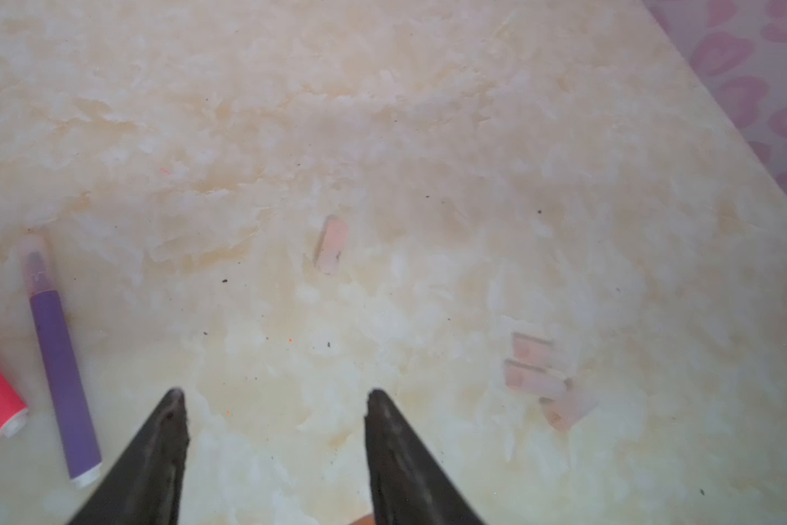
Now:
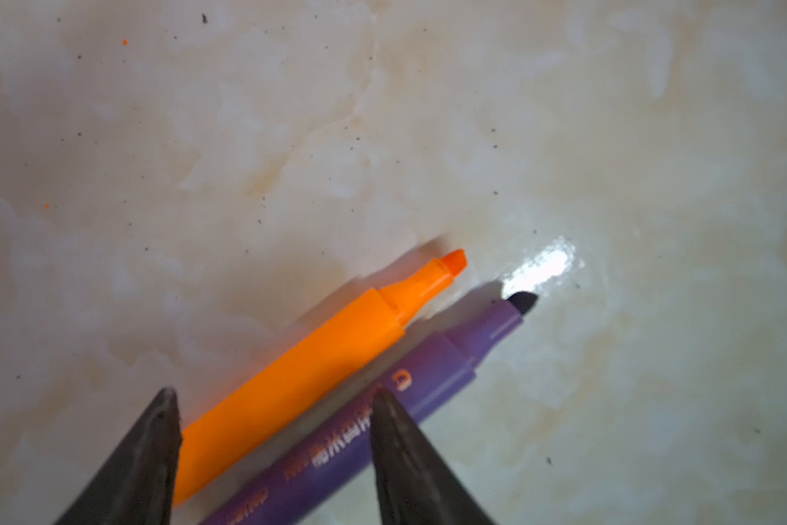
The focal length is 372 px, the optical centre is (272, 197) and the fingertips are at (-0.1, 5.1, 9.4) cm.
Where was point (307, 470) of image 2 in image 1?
out of view
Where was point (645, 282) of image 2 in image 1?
out of view
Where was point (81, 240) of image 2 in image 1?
[240, 439]
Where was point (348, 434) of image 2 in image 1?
out of view
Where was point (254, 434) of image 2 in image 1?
out of view
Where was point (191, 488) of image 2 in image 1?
out of view
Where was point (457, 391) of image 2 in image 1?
out of view
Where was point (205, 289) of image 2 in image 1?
[296, 493]
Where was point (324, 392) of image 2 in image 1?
out of view
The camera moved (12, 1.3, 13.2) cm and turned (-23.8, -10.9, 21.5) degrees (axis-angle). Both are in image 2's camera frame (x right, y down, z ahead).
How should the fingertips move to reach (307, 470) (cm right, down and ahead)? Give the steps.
Match in image 1: out of view, so can't triangulate
Depth ≈ 10.5 cm
Right of the camera ≈ 1.0 cm
Down from the camera ≈ 7.2 cm
From the fingertips = (right, down, depth) - fingertips = (1.0, 7.2, 10.5) - (-0.1, 5.1, 9.4) = (1.1, 2.1, 1.1) cm
Between the fingers? no
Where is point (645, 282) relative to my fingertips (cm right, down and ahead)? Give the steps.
Match in image 1: out of view, so can't triangulate
Depth ≈ 11.1 cm
Right of the camera ≈ 11.2 cm
Down from the camera ≈ 2.4 cm
From the fingertips = (right, down, depth) - fingertips = (11.2, 2.4, 11.1) - (-0.1, 5.1, 9.4) = (11.3, -2.7, 1.7) cm
Between the fingers? no
